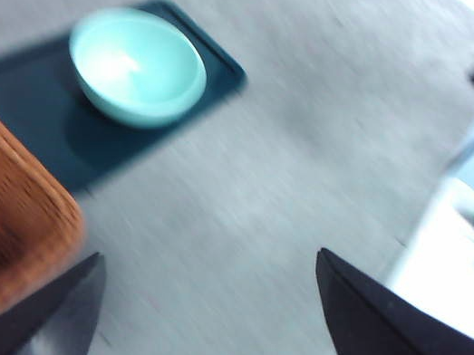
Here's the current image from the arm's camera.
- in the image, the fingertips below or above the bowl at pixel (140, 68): below
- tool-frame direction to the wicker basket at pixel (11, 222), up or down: down
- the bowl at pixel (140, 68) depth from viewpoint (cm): 44
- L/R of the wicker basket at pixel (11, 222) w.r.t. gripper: left
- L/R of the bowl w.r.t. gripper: left
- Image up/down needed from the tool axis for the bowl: up
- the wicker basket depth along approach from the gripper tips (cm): 17
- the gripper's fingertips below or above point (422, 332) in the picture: above
